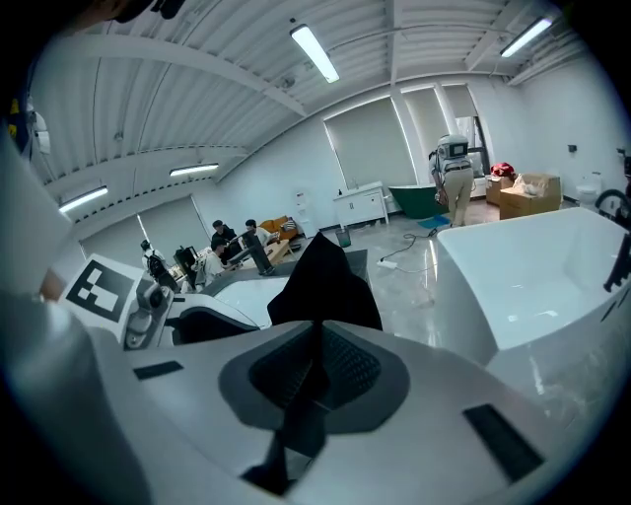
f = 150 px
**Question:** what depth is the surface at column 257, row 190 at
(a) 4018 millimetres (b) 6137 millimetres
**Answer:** a

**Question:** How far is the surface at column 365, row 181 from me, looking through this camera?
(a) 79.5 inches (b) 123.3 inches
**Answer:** b

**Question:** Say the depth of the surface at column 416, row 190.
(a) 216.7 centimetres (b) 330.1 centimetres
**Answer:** a

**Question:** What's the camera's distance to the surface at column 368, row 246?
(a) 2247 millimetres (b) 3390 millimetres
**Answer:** a

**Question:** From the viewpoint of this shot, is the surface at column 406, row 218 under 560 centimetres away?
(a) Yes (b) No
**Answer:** a

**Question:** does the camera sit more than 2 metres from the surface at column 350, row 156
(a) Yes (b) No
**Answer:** a

